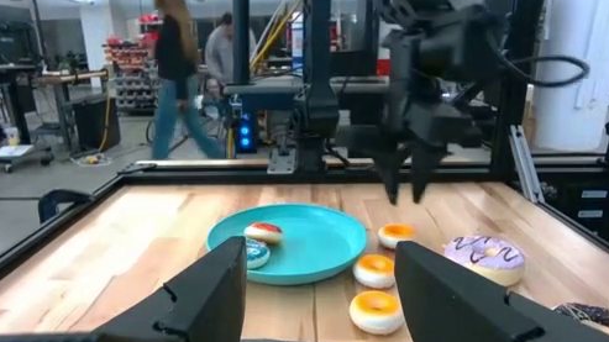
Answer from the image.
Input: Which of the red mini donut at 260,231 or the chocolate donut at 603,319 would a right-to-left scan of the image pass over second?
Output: The red mini donut
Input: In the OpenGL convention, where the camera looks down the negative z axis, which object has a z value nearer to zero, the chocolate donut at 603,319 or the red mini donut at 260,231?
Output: The chocolate donut
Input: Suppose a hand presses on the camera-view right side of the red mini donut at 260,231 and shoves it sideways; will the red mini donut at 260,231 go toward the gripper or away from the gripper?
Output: Away from the gripper
